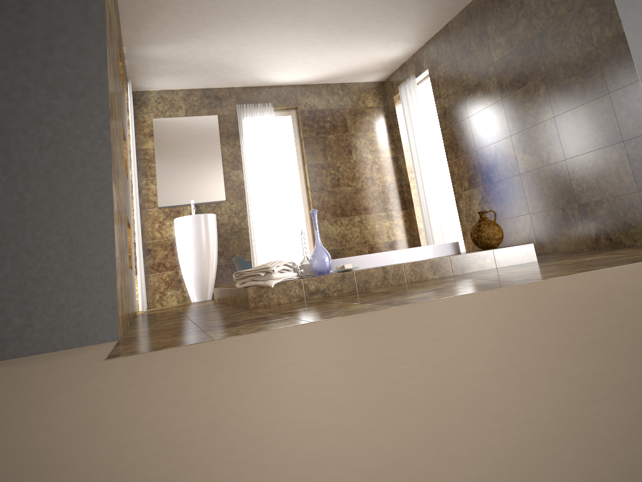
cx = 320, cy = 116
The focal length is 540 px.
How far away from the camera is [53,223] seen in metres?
2.40

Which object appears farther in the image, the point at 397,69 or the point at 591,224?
the point at 397,69

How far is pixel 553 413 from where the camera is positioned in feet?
1.89

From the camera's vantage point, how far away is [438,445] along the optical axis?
532 mm

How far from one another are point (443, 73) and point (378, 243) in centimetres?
231

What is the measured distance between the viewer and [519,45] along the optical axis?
4.79 metres

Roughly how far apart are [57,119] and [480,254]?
2.70 metres

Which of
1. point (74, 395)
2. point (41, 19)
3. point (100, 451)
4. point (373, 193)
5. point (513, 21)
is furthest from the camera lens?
point (373, 193)

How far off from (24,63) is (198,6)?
2.32 metres

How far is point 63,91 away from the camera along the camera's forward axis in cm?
257

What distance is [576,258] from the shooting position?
134 inches

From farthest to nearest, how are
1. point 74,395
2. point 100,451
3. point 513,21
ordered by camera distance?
point 513,21 → point 74,395 → point 100,451

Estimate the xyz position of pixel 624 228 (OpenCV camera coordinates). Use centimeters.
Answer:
(215, 80, 383)

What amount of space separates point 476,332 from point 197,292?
5.04 meters

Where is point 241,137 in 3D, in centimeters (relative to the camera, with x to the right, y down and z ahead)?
(-98, 26, 667)

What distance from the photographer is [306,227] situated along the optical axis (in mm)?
6713

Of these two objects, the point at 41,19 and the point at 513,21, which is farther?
the point at 513,21

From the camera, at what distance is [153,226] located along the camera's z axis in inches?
241

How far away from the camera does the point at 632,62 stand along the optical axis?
3698 millimetres

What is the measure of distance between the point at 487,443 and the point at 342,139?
259 inches

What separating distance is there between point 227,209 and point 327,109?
1843 mm

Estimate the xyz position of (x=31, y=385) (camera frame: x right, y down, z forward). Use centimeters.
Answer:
(-74, 68, 138)

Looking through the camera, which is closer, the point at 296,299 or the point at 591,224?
the point at 296,299
